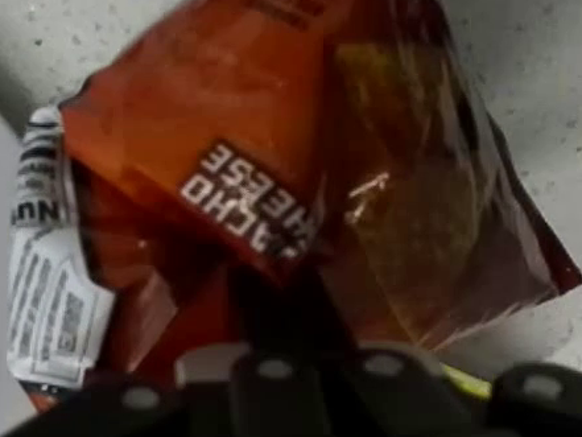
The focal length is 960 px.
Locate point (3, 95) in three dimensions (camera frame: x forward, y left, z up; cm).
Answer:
(25.3, 7.8, 3.4)

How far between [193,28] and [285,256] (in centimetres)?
4.0

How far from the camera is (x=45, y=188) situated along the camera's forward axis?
16.0cm

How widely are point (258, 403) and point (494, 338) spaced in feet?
0.797

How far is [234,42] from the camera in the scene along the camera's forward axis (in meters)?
0.153

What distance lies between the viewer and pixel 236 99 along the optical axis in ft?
0.491

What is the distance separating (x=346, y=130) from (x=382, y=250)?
0.85 inches

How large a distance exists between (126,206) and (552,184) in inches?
7.84

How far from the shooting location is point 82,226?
0.511ft

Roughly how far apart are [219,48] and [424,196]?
43 millimetres

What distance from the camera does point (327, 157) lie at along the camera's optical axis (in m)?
0.153

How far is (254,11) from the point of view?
15.5 cm

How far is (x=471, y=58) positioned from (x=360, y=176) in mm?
147

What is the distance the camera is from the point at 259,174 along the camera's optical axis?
147 millimetres

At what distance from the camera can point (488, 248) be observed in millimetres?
184

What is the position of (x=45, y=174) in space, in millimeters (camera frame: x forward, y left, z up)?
(160, 42, 8)

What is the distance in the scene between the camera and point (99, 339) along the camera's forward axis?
0.154 meters

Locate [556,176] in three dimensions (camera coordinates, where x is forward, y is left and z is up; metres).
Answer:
(0.322, -0.080, 0.013)
